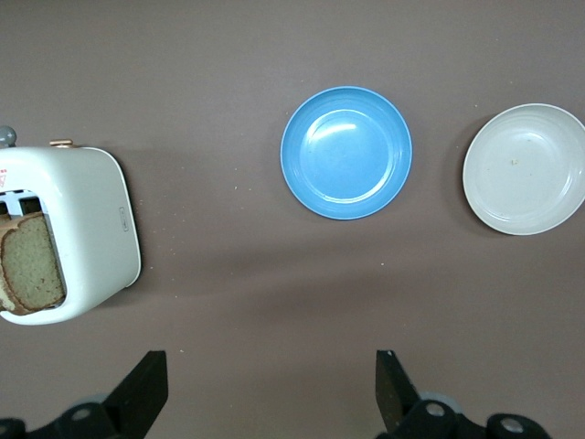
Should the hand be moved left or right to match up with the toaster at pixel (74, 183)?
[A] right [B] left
[B]
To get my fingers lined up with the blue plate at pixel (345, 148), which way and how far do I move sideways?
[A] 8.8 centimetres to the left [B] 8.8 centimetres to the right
[B]
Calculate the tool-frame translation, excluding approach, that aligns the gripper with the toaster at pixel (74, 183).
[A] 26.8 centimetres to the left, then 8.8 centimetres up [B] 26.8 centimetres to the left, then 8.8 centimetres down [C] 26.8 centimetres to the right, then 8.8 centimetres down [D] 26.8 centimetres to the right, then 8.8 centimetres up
[A]
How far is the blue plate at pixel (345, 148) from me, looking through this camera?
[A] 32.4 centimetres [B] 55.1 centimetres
[B]
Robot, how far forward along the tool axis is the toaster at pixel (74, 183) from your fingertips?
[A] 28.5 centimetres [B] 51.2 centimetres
[A]
